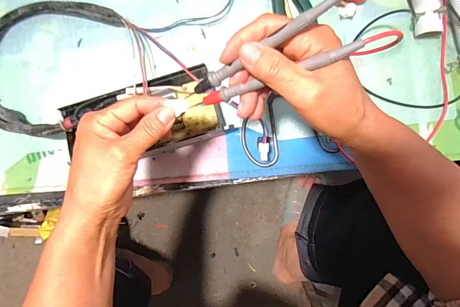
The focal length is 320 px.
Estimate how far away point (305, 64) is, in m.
0.24
